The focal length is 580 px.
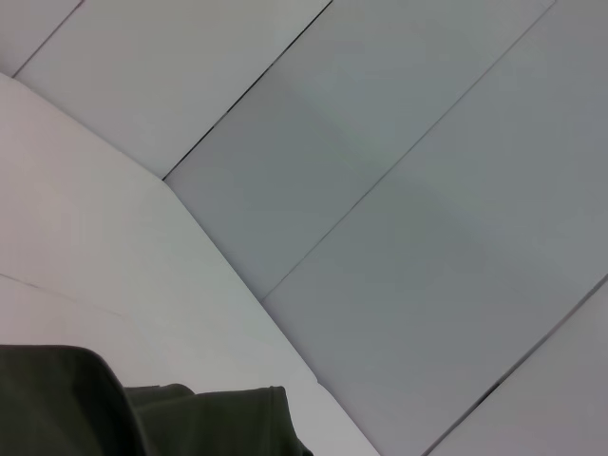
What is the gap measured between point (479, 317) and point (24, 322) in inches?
25.38

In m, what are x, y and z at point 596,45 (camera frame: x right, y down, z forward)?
(0.461, -0.289, 0.902)

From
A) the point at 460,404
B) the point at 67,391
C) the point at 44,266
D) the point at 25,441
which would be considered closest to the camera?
the point at 25,441

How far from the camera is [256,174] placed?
1110mm

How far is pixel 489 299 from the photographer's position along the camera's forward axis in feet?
2.803

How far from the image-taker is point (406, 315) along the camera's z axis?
899 mm

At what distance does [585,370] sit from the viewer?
2.537 ft

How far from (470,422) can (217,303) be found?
38.9 cm

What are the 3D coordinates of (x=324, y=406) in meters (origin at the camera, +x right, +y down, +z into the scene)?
(0.038, 0.248, 0.824)

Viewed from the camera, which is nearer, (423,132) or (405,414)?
(405,414)

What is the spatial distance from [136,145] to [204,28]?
0.837ft

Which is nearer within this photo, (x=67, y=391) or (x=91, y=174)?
(x=67, y=391)

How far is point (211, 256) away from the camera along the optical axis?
3.279 ft

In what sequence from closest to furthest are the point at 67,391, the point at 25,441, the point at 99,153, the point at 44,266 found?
the point at 25,441
the point at 67,391
the point at 44,266
the point at 99,153

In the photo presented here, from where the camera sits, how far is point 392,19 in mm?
1085

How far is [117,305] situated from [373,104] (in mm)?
667

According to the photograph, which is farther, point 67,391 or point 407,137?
point 407,137

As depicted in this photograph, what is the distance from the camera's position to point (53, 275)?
48.6 centimetres

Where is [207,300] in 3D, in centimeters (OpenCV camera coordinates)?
(-12.1, 9.3, 77.6)

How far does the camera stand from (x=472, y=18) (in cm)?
100.9

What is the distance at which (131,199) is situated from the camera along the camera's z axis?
0.887m

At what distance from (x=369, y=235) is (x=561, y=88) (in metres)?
0.374

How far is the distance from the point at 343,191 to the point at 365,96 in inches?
7.38
